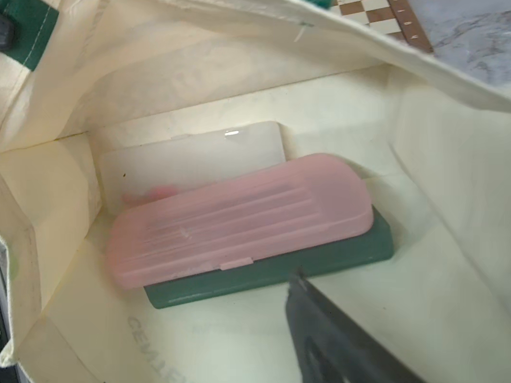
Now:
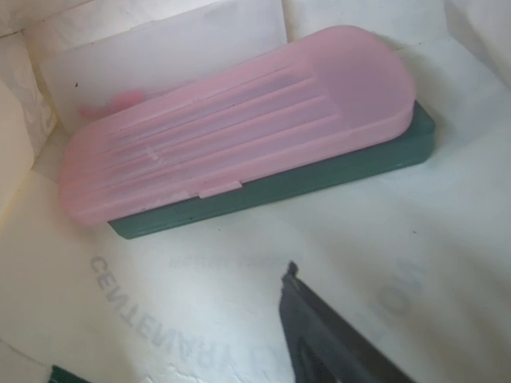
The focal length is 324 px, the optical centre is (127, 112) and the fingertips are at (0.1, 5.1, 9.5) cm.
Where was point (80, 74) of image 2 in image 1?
[128, 168]
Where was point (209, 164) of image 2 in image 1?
[228, 242]
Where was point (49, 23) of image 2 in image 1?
[108, 129]
